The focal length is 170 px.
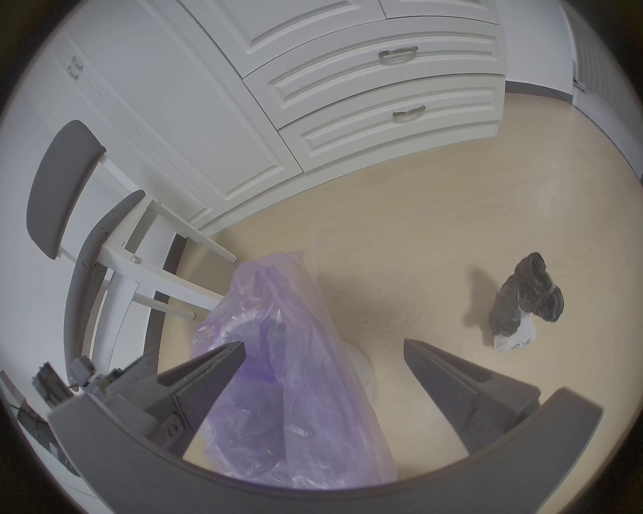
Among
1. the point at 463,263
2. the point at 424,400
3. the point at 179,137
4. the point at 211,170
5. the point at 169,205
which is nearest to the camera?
the point at 424,400

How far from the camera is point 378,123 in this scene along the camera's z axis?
0.446 meters

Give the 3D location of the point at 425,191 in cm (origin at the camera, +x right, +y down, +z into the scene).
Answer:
(30.7, -19.4, 45.0)

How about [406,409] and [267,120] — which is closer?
[406,409]

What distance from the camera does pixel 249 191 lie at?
2.140 feet

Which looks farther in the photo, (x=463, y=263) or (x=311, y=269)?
(x=311, y=269)

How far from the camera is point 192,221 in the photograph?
744 mm

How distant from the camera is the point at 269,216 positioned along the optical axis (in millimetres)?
708

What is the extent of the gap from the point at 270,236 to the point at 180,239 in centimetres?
84.7

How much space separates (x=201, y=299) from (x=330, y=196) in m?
0.512

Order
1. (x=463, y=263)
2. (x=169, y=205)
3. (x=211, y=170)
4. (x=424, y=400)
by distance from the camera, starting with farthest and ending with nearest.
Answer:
(x=169, y=205) → (x=211, y=170) → (x=463, y=263) → (x=424, y=400)

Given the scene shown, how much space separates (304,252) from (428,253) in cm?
34.4

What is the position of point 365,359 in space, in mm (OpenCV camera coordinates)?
(92, 213, 325)

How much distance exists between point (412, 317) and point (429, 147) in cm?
59.7

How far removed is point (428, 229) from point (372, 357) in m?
0.334

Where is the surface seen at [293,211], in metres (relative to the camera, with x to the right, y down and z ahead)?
(-0.106, -0.174, 0.654)

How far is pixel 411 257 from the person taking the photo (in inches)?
15.27

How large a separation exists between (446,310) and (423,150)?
0.562 m

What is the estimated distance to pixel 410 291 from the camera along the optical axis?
356 millimetres

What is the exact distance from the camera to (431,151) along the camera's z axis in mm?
509

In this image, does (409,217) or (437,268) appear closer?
(437,268)

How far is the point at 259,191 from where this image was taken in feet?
2.153

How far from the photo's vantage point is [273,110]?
392mm
